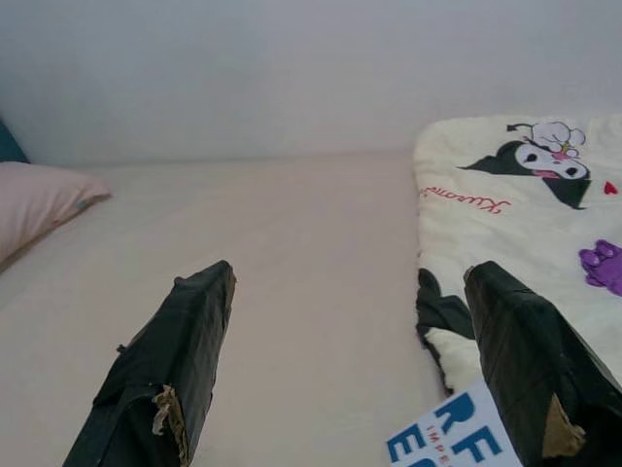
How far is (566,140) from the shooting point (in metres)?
0.750

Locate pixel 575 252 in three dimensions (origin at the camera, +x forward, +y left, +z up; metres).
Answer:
(0.533, -0.359, -0.034)

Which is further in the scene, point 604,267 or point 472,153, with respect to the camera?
point 472,153

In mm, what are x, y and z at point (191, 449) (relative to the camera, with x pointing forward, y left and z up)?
(76, 22, -42)

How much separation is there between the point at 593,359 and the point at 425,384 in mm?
437

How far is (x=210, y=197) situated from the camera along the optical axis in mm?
947

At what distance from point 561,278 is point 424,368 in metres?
0.210

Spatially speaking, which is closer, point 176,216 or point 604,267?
point 604,267

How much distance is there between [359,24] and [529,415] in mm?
892

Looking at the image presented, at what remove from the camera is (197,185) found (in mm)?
1011

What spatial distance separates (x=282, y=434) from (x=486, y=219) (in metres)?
0.424

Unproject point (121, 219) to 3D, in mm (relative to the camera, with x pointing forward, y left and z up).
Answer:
(937, 442, 19)

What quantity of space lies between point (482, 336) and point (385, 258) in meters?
0.568

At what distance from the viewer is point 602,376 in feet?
0.207

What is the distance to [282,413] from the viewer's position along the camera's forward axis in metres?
0.470

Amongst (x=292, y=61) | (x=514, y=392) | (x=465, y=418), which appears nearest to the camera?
(x=514, y=392)

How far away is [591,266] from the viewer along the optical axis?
510 mm

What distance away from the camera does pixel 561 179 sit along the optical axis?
673 mm

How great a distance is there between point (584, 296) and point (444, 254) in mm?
171

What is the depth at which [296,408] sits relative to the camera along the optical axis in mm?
473

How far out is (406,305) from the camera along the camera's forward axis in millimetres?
567

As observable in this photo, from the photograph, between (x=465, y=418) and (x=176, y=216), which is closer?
(x=465, y=418)

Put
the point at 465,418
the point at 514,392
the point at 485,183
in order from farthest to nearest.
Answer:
1. the point at 485,183
2. the point at 465,418
3. the point at 514,392
